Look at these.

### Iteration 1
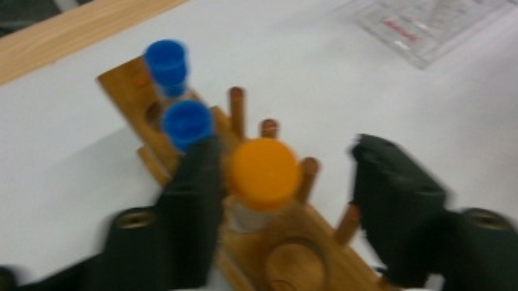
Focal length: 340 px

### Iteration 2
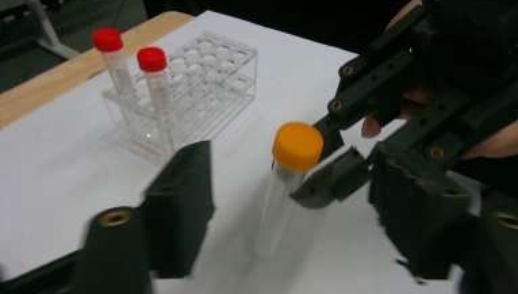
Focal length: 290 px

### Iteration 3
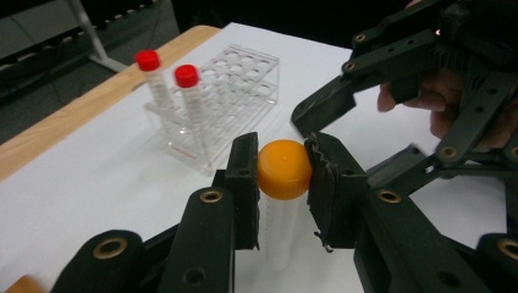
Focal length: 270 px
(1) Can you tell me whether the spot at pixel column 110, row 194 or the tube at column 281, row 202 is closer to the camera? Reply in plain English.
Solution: The tube at column 281, row 202.
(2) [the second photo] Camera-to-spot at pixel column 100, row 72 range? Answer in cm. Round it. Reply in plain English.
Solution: I'd estimate 46 centimeters.
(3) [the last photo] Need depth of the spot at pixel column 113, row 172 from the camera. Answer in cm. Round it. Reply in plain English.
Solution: 31 centimeters, roughly.
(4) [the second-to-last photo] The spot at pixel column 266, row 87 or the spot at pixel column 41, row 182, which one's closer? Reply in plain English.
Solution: Looks like the spot at pixel column 41, row 182.
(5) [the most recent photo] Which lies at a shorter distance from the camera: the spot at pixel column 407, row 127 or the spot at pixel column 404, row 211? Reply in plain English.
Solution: The spot at pixel column 404, row 211, by the look of it.
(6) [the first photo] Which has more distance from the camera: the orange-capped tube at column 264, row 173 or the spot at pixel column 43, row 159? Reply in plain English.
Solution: My answer is the spot at pixel column 43, row 159.
